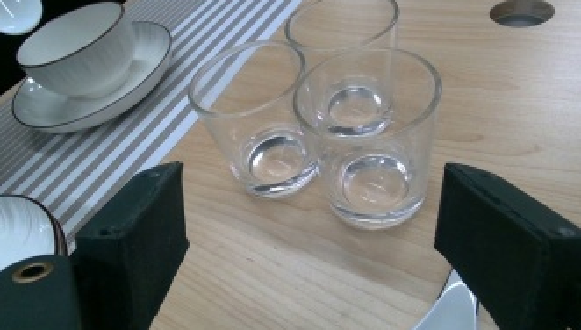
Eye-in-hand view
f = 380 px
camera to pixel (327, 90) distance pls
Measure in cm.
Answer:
23 cm
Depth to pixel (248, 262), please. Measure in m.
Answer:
0.24 m
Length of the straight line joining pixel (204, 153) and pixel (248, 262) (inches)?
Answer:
4 in
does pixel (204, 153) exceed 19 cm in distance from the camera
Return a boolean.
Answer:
True
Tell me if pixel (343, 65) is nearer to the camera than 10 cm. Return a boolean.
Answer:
False
